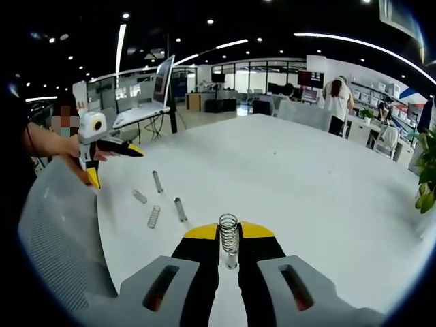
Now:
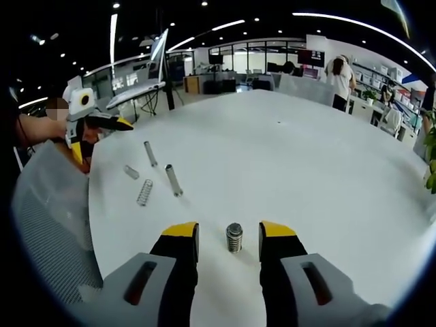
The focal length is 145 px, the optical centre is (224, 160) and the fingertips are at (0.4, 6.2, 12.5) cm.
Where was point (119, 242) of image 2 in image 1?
[131, 257]
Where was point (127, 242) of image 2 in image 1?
[139, 258]
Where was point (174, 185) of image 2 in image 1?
[180, 213]
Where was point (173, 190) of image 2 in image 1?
[179, 216]
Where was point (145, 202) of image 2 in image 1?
[154, 226]
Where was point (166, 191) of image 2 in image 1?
[172, 216]
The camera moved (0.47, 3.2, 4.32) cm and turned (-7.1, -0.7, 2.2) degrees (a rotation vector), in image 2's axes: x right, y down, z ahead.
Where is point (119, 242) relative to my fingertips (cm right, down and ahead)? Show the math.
Same point in image 1: (131, 257)
Lens distortion: too large to triangulate
Depth by eye ~ 14.7 cm
Right of the camera ~ -15.7 cm
Down from the camera ~ 12.3 cm
From the fingertips = (right, down, depth) - fingertips = (-15.7, 12.3, 14.7) - (0.4, 6.2, 12.5) = (-16.1, 6.1, 2.2) cm
Between the fingers? no
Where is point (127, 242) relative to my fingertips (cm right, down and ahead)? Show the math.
Same point in image 1: (139, 258)
Lens distortion: significant, but it mostly cancels in the depth
Corrected for the turn = (139, 258) rotated by (7.1, 0.7, -2.2) degrees = (151, 236)
Disparity in x = 151 - 127 = 24 px
Pixels from centre = 151 - 224 = -73 px
Depth = (focal length * move right - pixels from centre * move ahead) / disparity = (145 * 0.47 - (-73) * 4.32) / 24 = (68.15 - (-315.36)) / 24 = 383.51 / 24 = 16.0 cm
Right of the camera ~ -15.0 cm
Down from the camera ~ 12.8 cm
From the fingertips = (right, down, depth) - fingertips = (-15.0, 12.8, 16.0) - (0.4, 6.2, 12.5) = (-15.4, 6.6, 3.5) cm
Between the fingers? no
